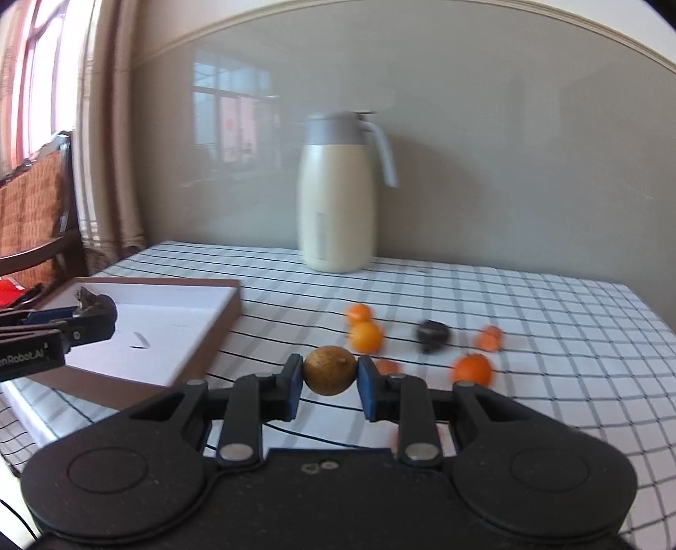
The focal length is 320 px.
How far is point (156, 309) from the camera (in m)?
0.416
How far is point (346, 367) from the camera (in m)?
0.128
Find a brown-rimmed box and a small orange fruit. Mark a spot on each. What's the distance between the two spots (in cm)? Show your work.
Brown-rimmed box: pixel (90, 380), depth ≈ 22.2 cm
Small orange fruit: pixel (364, 336), depth ≈ 32.2 cm
Gap in the image plane ≈ 26.3 cm
Depth gap = 32.2 - 22.2 = 10.0 cm
Distance = √(gap in the image plane² + depth gap²) = √(26.3² + 10.0²) = 28.1 cm
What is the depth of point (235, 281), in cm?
40.4
